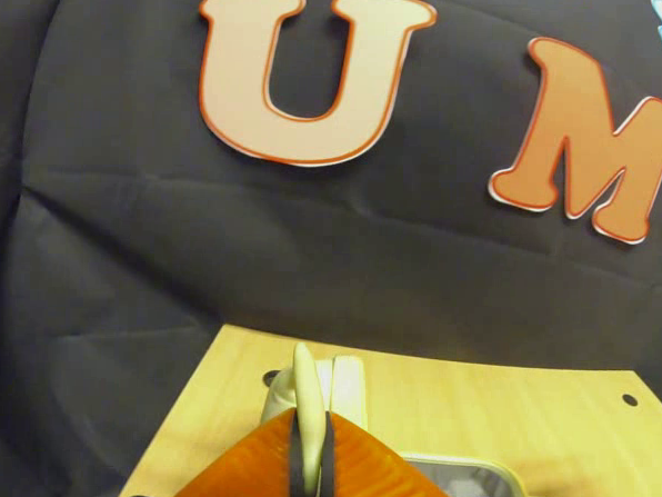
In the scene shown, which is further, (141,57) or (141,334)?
(141,334)

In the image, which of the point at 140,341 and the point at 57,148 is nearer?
the point at 57,148

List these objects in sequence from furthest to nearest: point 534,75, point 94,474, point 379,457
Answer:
point 94,474 > point 534,75 > point 379,457

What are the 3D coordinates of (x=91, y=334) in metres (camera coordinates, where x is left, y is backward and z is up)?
(0.437, -0.519, -0.173)

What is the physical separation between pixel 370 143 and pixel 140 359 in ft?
1.96

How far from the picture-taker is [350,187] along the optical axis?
495 mm

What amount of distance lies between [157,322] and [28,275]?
27.1 centimetres

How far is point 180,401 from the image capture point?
1.421 ft

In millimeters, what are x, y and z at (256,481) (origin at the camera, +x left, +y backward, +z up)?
(21, -79, -77)

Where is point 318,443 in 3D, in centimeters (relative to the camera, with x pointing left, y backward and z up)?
(0.4, -10.6, -7.7)

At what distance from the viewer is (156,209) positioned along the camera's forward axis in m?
0.52

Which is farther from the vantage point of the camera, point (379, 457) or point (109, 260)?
point (109, 260)

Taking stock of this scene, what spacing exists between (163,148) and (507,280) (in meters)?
0.61

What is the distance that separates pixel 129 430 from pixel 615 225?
1.08 metres

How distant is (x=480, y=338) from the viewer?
2.046 feet

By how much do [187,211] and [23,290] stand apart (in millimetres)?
337

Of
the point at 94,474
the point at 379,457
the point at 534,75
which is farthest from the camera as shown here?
the point at 94,474

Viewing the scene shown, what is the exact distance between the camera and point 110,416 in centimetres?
54.4

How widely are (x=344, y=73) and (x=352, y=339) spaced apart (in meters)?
0.51

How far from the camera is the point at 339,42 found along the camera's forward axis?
38.8 centimetres

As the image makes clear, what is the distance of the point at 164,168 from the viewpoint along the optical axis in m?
0.49

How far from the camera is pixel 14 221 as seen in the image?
0.41 metres

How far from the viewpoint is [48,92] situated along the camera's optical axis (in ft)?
1.33
